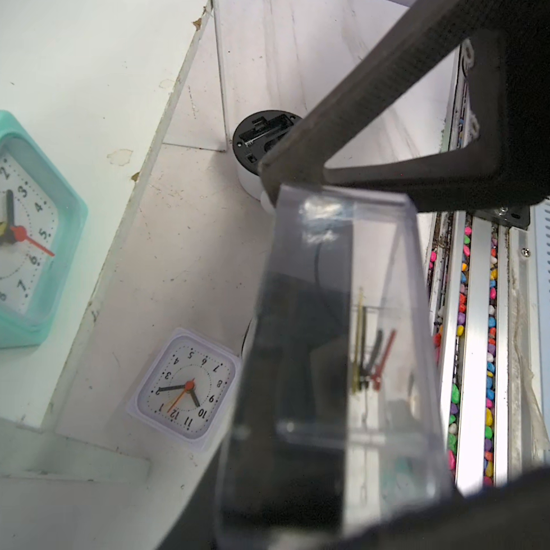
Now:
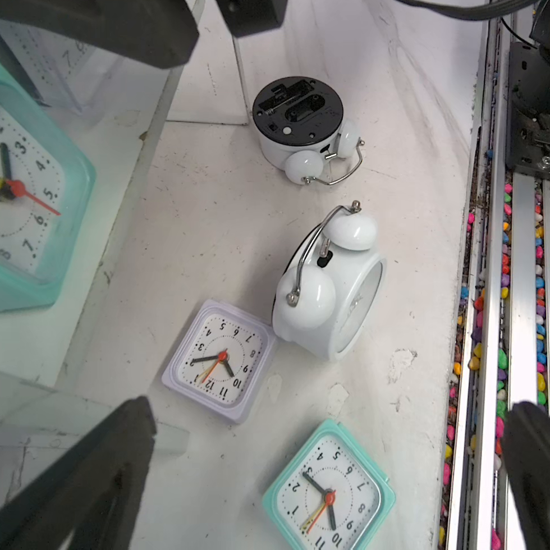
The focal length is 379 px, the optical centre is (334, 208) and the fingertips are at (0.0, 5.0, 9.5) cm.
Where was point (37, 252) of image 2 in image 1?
[29, 292]
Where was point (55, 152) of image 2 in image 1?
[53, 194]
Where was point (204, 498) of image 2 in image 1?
[161, 530]
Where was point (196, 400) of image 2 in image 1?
[160, 430]
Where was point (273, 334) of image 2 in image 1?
[241, 365]
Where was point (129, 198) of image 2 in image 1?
[118, 237]
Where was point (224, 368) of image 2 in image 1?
[190, 397]
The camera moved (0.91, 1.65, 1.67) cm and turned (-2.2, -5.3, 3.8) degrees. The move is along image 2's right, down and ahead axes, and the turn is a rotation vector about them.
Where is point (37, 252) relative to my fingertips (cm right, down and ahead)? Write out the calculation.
In image 1: (29, 292)
Lens distortion: small
Without the rotation = (29, 292) rotated by (2.2, 5.3, -3.8) degrees = (90, 289)
Shift in x = 90 - 37 = 53 px
Pixels from centre = 90 - 334 = -244 px
Depth = (focal length * move right - pixels from centre * move ahead) / shift = (379 * 0.91 - (-244) * 1.67) / 53 = (344.89 - (-407.48)) / 53 = 752.37 / 53 = 14.2 cm
Right of the camera = (x - centre x) * depth / focal length = (37 - 334) * 14.2 / 379 = -11.1 cm
Down from the camera = (y - centre y) * depth / focal length = (252 - 208) * 14.2 / 379 = 1.6 cm
Offset = (right, down, depth) - fingertips = (-11.1, 1.6, 14.2) - (0.0, 5.0, 9.5) = (-11.1, -3.4, 4.7) cm
Between the fingers? no
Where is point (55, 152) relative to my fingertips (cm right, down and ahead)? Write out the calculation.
In image 1: (53, 194)
Lens distortion: small
Without the rotation = (53, 194) rotated by (2.2, 5.3, -3.8) degrees = (103, 197)
Shift in x = 103 - 55 = 48 px
Pixels from centre = 103 - 334 = -231 px
Depth = (focal length * move right - pixels from centre * move ahead) / shift = (379 * 0.91 - (-231) * 1.67) / 48 = (344.89 - (-385.77)) / 48 = 730.66 / 48 = 15.2 cm
Right of the camera = (x - centre x) * depth / focal length = (55 - 334) * 15.2 / 379 = -11.2 cm
Down from the camera = (y - centre y) * depth / focal length = (152 - 208) * 15.2 / 379 = -2.2 cm
Offset = (right, down, depth) - fingertips = (-11.2, -2.2, 15.2) - (0.0, 5.0, 9.5) = (-11.2, -7.2, 5.7) cm
Between the fingers? no
